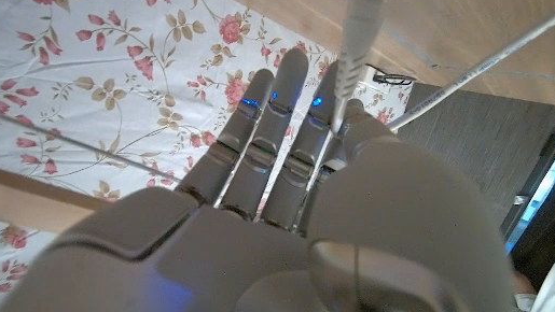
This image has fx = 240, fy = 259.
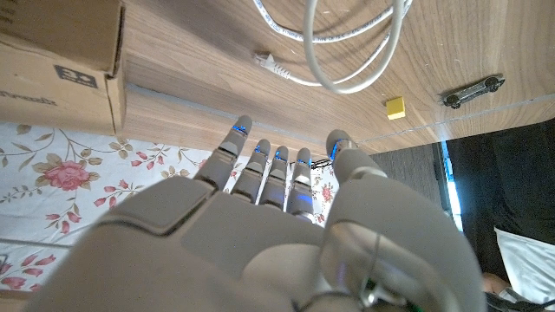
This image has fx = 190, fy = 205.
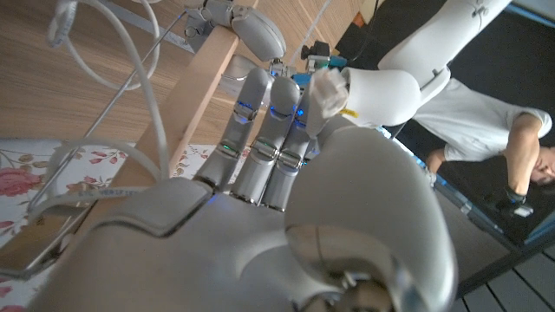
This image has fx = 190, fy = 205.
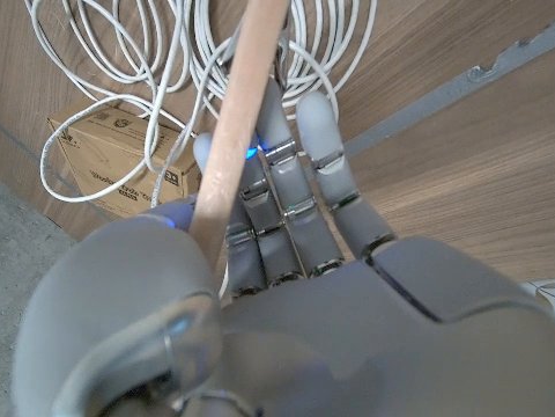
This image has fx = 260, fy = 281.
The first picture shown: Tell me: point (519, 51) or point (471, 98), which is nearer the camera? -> point (519, 51)
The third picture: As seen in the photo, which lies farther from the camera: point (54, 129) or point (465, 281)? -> point (465, 281)
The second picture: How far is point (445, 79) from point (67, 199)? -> 727mm
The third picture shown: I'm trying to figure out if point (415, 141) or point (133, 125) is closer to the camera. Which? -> point (133, 125)
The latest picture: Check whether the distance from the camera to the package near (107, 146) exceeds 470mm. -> no
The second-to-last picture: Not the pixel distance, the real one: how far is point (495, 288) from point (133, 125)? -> 2314mm
